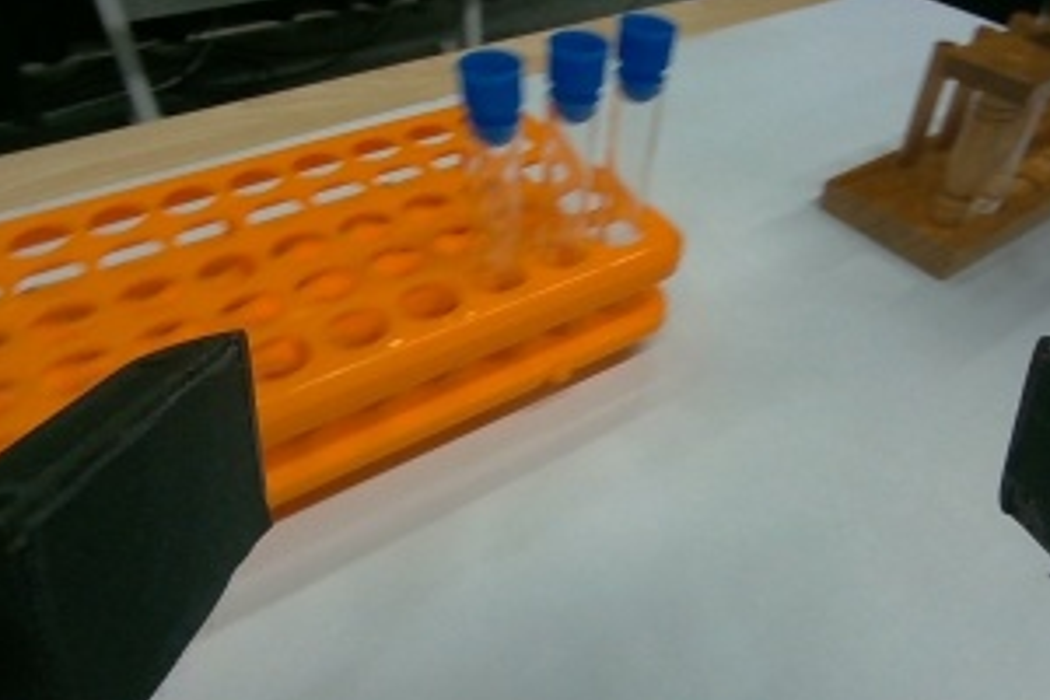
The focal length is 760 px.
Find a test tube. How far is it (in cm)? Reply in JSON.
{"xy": [645, 50], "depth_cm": 20.0}
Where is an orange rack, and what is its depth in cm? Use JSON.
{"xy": [306, 246], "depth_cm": 24.3}
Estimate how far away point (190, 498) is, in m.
0.073
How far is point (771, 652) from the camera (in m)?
0.195
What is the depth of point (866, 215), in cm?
33.3
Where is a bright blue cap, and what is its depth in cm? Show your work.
Location: (491, 68)
Edges: (490, 50), (490, 145)
Apparent size = 145 - 50 = 95 px
Real size ~ 2.2 cm
Distance = focal length * real size / apparent size = 760 * 2.2 / 95 = 17.6 cm
